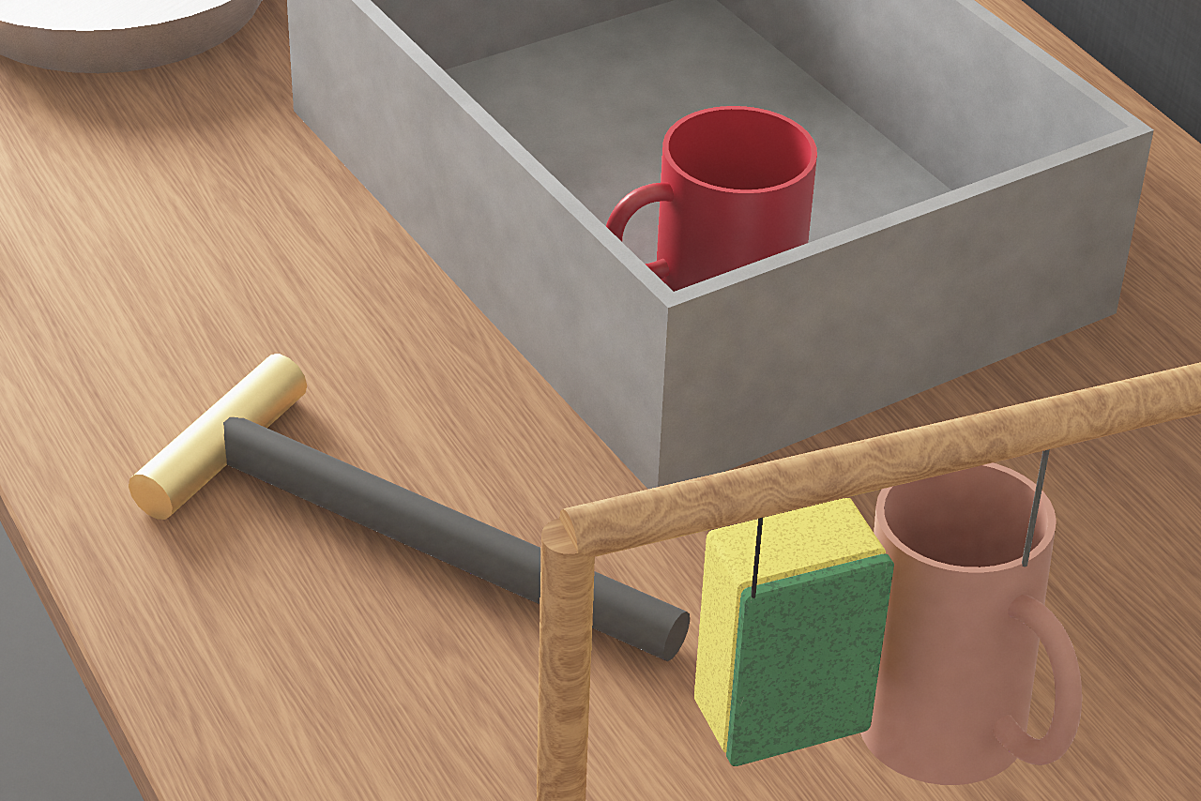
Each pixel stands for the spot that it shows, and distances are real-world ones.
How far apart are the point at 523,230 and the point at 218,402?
0.580ft

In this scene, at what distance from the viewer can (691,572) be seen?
119.4cm

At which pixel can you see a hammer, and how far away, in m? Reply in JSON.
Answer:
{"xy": [373, 504], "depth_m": 1.193}

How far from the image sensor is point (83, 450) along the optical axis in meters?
1.249

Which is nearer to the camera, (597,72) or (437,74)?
(437,74)

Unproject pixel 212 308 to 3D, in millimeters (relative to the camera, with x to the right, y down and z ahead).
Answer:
(-209, -50, 1341)

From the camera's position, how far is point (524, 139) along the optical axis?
1.469 metres

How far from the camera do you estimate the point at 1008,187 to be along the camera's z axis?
1.245 metres

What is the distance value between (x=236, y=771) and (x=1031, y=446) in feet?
1.349

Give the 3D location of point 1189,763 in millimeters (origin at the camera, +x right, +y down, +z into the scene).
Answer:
(263, 162, 1110)

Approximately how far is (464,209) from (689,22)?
0.317 metres

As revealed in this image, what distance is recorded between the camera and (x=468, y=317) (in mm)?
1341

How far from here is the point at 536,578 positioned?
3.799 feet

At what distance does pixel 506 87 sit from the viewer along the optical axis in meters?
1.511

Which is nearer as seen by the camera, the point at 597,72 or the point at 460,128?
the point at 460,128

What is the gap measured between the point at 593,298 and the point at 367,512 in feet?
0.501

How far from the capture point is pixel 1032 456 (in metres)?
1.267

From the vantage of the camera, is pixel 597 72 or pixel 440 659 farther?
pixel 597 72
